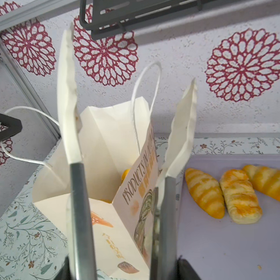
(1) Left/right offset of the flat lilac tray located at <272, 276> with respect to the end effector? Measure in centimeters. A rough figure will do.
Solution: Best guess: 25 cm to the right.
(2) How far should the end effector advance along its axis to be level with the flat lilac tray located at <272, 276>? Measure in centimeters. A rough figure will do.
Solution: Estimated 15 cm.
